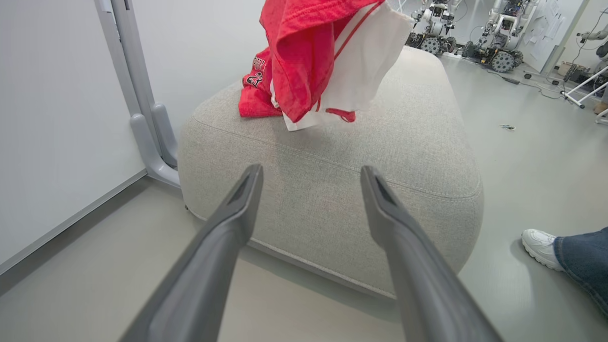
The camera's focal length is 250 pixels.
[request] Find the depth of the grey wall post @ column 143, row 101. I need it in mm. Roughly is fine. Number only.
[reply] 616
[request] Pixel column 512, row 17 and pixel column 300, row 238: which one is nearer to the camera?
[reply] pixel column 300, row 238
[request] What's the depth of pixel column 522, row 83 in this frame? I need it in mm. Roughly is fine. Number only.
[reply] 2251
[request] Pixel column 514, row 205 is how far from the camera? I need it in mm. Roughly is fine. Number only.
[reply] 854
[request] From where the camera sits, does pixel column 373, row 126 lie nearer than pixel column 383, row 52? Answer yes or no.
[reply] No.
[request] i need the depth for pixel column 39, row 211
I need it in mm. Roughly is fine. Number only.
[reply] 471
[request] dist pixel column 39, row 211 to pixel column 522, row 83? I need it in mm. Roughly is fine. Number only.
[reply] 3329
